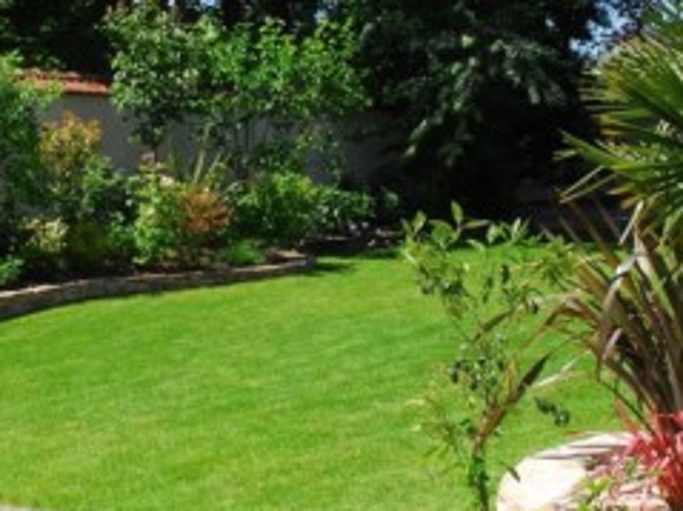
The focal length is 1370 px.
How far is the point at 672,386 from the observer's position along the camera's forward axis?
5858 millimetres

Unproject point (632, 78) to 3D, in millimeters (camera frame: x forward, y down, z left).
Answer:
(5792, -738, -1203)

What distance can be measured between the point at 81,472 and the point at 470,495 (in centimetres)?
221

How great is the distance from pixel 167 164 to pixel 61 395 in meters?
9.19

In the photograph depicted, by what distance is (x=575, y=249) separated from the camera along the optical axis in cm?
610

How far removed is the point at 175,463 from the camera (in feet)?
25.7

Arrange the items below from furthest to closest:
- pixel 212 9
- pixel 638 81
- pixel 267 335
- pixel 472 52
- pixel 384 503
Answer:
pixel 212 9 → pixel 472 52 → pixel 267 335 → pixel 384 503 → pixel 638 81

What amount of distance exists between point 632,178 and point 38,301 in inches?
395

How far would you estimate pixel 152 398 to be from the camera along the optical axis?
32.5 feet

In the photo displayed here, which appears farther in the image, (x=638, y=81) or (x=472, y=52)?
(x=472, y=52)

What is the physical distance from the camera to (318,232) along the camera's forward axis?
66.5 feet

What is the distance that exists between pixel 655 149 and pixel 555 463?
158 centimetres

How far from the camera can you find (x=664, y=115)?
18.8ft

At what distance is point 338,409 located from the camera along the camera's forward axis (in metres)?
9.36

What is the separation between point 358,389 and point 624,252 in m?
4.34

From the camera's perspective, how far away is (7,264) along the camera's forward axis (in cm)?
1476

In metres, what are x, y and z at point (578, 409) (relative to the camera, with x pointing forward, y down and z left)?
(9.30, 1.02, -1.56)

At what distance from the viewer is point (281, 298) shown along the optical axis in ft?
50.1

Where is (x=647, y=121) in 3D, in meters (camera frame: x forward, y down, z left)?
(6.07, -0.59, -1.32)

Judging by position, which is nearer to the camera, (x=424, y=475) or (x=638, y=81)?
(x=638, y=81)

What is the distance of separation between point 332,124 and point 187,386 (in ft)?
37.2

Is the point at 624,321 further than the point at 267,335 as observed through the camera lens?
No

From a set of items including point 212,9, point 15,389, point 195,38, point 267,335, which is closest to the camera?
point 15,389
